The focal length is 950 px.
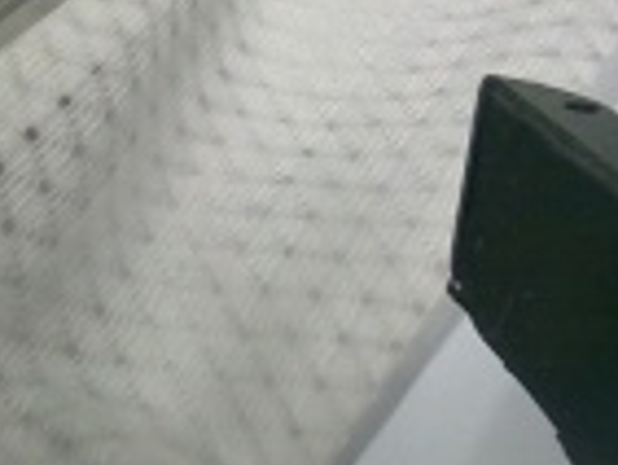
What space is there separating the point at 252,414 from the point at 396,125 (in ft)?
0.17

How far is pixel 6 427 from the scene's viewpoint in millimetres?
118

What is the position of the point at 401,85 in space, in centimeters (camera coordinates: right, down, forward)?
(1.4, -2.4, 16.1)

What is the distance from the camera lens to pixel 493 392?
0.14 meters

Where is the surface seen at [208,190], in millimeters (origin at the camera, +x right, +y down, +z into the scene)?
(-16, -6, 146)

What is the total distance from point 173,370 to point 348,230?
0.107 feet

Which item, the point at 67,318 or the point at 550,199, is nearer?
the point at 550,199

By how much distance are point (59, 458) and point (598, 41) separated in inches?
4.29

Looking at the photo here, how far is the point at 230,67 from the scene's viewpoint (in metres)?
0.16

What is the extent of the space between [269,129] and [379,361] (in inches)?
1.60

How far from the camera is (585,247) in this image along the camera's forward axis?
89 mm

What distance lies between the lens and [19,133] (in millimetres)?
133

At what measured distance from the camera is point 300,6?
0.17m

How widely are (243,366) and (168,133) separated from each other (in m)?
0.04

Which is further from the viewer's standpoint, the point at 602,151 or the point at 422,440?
the point at 422,440

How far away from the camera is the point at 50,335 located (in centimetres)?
12.8

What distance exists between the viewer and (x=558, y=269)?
9.3 cm

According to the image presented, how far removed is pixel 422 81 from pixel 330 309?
4.6cm

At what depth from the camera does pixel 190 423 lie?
0.13 m

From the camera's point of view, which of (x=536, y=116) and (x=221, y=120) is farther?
(x=221, y=120)

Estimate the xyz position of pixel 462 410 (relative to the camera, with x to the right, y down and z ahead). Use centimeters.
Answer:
(2.0, 2.4, 13.7)
